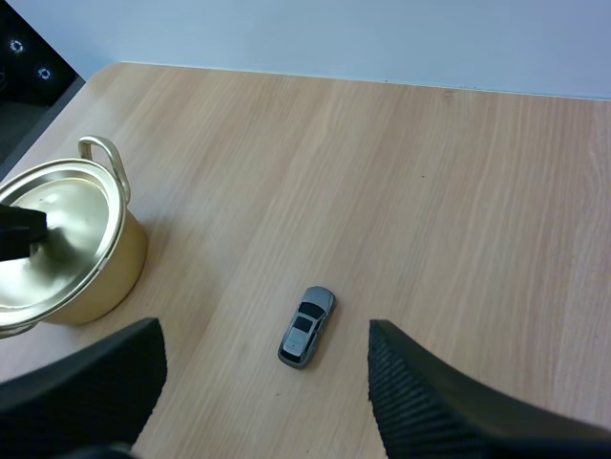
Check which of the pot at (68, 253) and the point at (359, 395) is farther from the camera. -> The farther one is the pot at (68, 253).
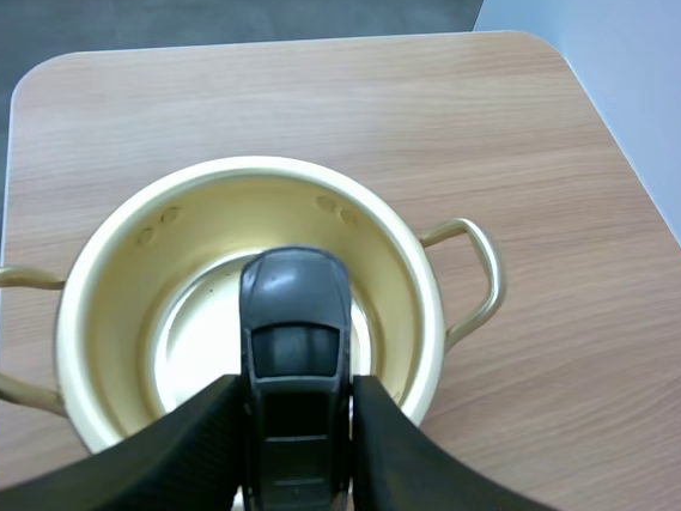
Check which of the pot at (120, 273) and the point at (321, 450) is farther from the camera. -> The farther one is the pot at (120, 273).
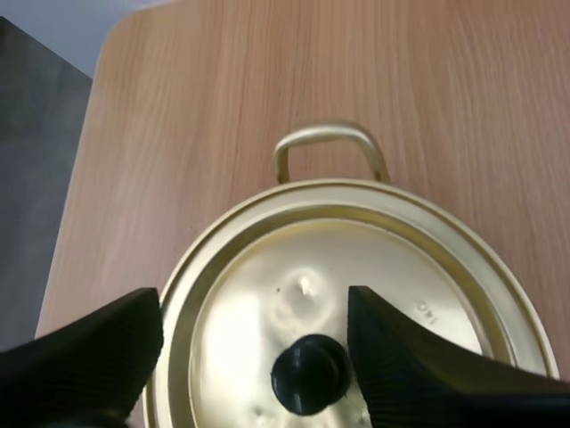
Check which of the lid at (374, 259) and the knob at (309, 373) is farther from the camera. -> The farther one is the lid.
